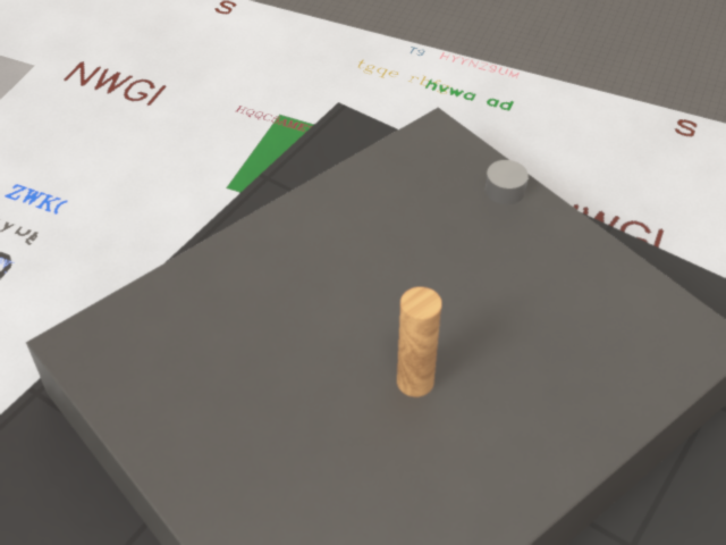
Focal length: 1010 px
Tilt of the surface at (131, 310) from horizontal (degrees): 0
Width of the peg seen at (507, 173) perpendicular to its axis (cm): 1.3
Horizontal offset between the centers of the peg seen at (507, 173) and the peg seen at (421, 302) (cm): 8.2
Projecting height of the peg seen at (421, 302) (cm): 3.5
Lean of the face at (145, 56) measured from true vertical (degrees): 90
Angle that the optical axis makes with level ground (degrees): 50
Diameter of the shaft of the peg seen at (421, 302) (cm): 1.0
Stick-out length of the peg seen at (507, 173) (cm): 0.7
